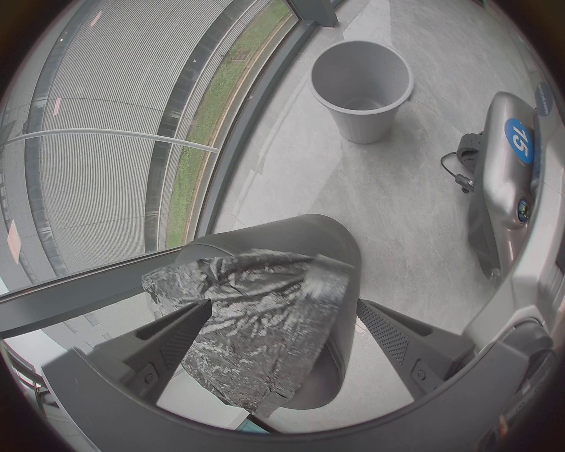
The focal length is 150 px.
Q: From the camera, how far is point x=244, y=142 in centimeters? Return JSON.
A: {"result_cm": 61.4}
Q: the camera and point x=265, y=202 more than 47cm apart? Return JSON.
A: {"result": true}
Q: Please tell me the depth of point x=363, y=175 as seen from the camera. Report lengths in centimeters. Return JSON.
A: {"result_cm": 44.3}
Q: From where this photo was taken, how far away is point x=355, y=339 in centimeters? Return JSON.
A: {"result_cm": 52.8}
